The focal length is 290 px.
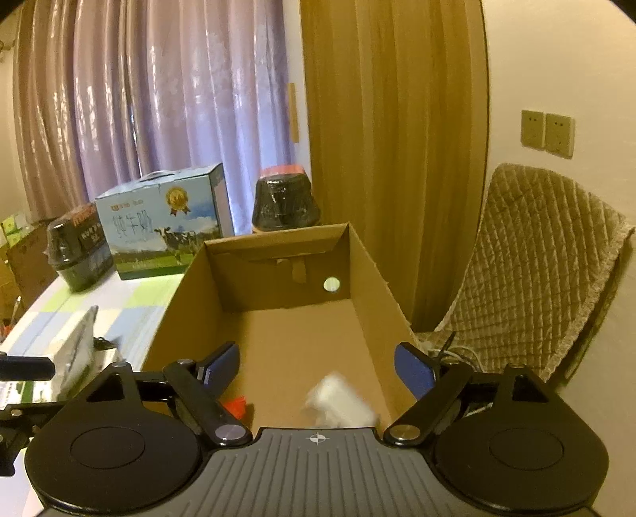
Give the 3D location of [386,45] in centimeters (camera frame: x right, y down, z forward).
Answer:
(16.4, -54.1, 53.3)

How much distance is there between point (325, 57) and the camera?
0.54 m

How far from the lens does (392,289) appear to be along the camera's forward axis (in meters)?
0.88

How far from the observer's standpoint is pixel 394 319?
9.79 inches

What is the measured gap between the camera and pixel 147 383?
77mm

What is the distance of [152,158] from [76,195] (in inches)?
21.10

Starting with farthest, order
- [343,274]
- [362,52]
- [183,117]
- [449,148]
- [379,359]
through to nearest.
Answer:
[183,117]
[449,148]
[362,52]
[343,274]
[379,359]

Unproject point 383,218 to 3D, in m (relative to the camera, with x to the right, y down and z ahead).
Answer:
(0.174, -0.150, 0.760)

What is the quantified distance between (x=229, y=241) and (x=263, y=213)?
0.12m

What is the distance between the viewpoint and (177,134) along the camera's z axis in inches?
49.97

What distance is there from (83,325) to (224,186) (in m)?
0.40

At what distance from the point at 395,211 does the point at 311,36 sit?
1.614 feet

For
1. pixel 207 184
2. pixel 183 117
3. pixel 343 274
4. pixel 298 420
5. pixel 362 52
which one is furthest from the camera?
pixel 183 117

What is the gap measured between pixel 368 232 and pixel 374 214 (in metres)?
0.05

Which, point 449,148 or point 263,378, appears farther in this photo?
point 449,148

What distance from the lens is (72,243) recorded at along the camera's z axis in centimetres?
49.2

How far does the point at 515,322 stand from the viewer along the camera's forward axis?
568 mm

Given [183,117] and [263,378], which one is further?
[183,117]

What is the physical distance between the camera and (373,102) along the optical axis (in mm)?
605

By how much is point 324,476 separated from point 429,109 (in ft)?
2.57

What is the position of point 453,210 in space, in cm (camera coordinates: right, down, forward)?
(38.9, -18.5, 77.7)

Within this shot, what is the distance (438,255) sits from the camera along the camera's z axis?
0.84 m

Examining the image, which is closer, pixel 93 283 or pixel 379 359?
pixel 379 359
